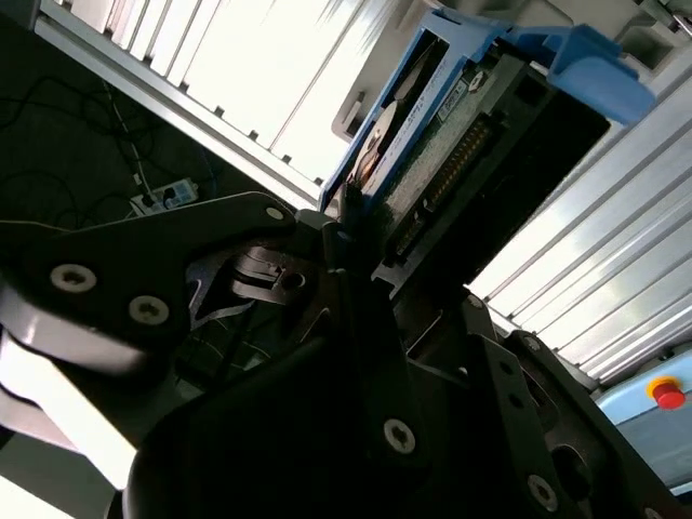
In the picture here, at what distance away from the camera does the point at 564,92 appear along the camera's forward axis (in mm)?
96

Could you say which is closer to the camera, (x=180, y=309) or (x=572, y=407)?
(x=180, y=309)

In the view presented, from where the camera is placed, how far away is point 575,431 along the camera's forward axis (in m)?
0.10

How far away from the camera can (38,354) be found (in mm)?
66

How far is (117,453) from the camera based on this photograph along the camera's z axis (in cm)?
6.3

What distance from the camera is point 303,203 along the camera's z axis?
462mm

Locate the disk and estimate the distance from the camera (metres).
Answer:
(426, 140), 0.134 metres

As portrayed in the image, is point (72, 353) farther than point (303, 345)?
No

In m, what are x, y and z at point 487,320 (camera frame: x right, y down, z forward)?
(0.041, 0.018, 0.124)

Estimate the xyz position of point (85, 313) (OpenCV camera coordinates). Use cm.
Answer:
(-3.9, 0.8, 6.5)

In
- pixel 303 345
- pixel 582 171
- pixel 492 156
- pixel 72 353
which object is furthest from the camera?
pixel 582 171

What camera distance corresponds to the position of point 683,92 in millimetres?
373

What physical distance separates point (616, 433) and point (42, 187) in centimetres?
170.2

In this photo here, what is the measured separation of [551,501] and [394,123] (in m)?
0.14

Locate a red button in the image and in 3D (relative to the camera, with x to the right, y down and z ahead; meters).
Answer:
(665, 393), at (0.365, 0.154, 0.481)

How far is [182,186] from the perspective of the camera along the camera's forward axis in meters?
1.35

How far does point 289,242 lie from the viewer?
0.11 m

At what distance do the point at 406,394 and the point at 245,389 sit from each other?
1.10 inches

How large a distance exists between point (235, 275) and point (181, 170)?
4.447ft
